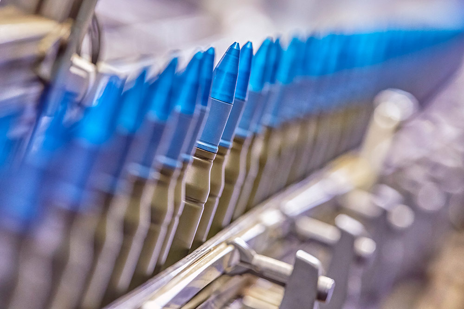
Measured in 3D, the distance from the surface at (211, 93) to the bullet at (139, 192) is 2.7 inches.
Looking through the camera, the brass bullet casing at (130, 234) is about 16.6 inches away.
Seen from the camera, the bullet at (139, 192) lies at a depth of 16.6 inches.
Weighing the blue bullet tip at (100, 112) against the surface at (288, 65) for camera distance, the nearer is the blue bullet tip at (100, 112).
Seen from the camera, the blue-tipped bullet at (169, 174) lies at a depth of 17.0 inches.
Along the camera's viewing axis, the surface at (24, 88) is 15.8 inches out.
